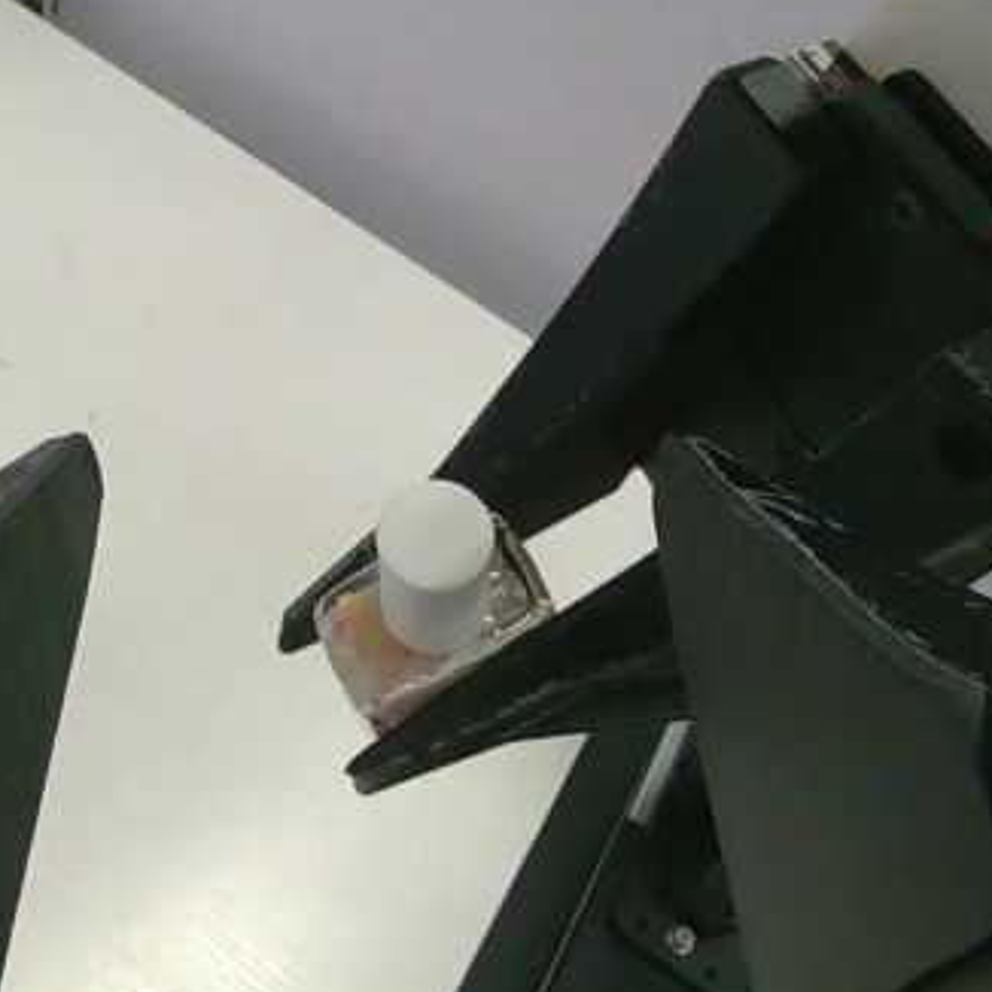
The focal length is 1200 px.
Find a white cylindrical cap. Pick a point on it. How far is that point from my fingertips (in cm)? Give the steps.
Where the fingertips would meet: pixel (373, 461), depth ≈ 14.9 cm
White cylindrical cap: pixel (436, 530), depth ≈ 17.1 cm
Forward = object depth - fingertip depth = 17.1 - 14.9 = 2.2 cm
Right of the fingertips ≈ 0.9 cm
Down from the fingertips ≈ 1.2 cm
Distance = √(forward² + right² + down²) = √(2.2² + 0.9² + 1.2²) = 2.7 cm
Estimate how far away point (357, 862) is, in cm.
58.9
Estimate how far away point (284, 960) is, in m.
0.549
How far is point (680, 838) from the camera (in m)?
0.629
